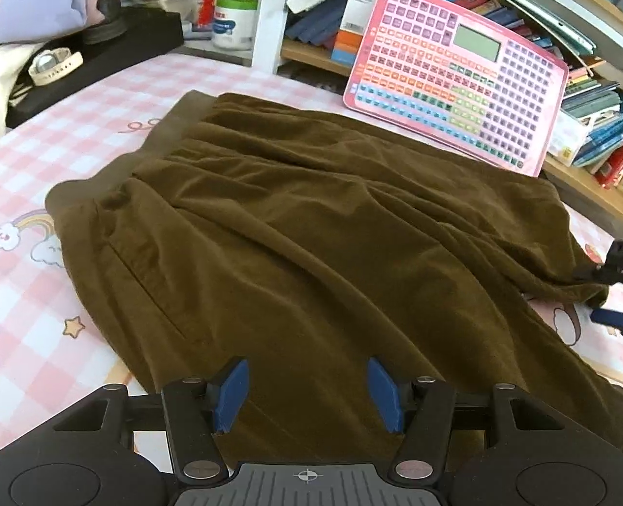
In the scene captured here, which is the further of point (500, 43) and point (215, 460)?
point (500, 43)

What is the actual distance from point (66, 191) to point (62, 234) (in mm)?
54

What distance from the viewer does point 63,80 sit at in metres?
0.364

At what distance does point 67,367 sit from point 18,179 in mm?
218

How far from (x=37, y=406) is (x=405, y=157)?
386mm

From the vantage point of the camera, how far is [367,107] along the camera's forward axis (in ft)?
1.525

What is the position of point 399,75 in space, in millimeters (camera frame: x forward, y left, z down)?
(446, -120, -245)

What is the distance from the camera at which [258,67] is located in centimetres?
51.9

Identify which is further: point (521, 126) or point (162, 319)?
point (521, 126)

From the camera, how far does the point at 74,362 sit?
171 millimetres

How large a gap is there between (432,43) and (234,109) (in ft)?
0.982

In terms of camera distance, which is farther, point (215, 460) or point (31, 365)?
point (31, 365)

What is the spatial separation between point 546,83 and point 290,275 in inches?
19.30

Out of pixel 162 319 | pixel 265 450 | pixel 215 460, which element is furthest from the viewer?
pixel 162 319

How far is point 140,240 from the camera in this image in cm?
21.7

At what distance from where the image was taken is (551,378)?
20.7cm

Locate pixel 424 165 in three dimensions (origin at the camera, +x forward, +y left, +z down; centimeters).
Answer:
(37.1, -12.1, -9.6)

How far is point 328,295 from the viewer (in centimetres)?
20.9

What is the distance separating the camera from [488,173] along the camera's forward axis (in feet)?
1.278

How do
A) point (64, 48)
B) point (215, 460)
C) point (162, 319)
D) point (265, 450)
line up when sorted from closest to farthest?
point (215, 460) < point (265, 450) < point (162, 319) < point (64, 48)

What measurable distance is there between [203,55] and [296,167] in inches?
17.59

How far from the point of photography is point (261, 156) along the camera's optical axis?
305mm

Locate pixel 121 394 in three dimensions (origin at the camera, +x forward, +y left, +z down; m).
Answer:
(0.083, 0.052, 0.038)
